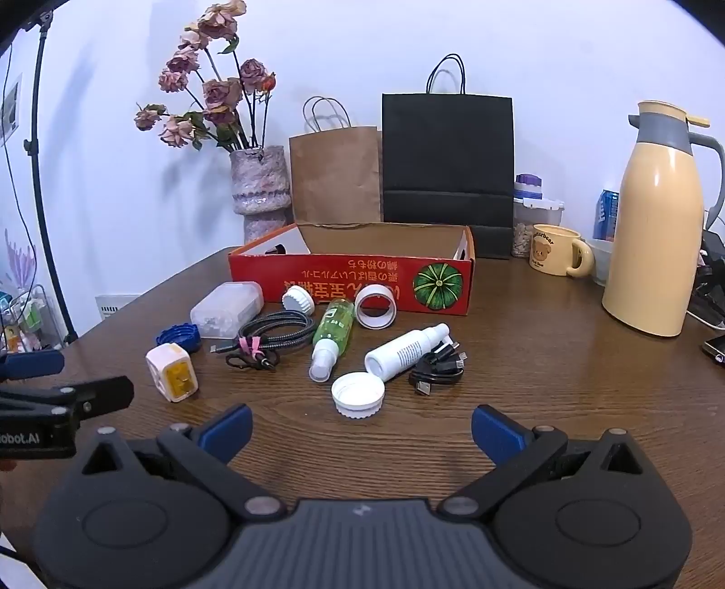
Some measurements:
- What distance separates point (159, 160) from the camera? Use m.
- The camera is separated from point (159, 160) by 0.764 meters.
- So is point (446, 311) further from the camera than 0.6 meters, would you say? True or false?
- False.
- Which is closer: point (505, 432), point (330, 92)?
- Weighing point (505, 432) against point (330, 92) for camera distance, the nearer is point (505, 432).
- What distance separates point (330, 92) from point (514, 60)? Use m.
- The distance separating point (330, 92) and point (514, 60) is roughly 0.424 meters.
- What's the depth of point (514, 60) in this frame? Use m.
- The z-distance from the camera to point (514, 60) is 0.507 meters.
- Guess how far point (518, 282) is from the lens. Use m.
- The z-distance from the camera to point (518, 282) is 0.495 meters.
